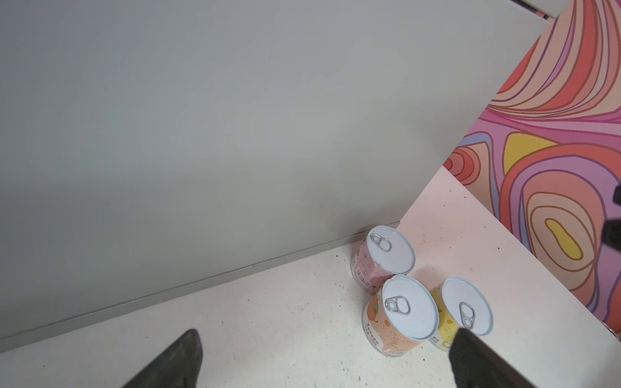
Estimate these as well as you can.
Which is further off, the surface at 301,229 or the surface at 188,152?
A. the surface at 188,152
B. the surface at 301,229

B.

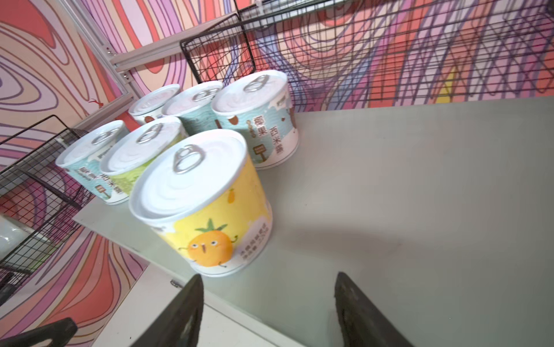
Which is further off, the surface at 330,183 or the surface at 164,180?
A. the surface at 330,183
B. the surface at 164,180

A.

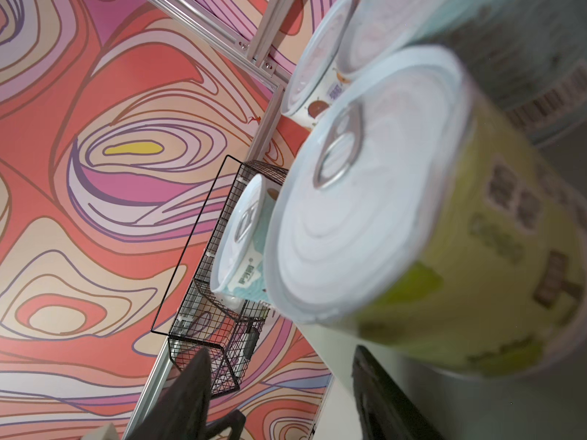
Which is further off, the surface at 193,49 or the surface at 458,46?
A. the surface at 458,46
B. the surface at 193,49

B.

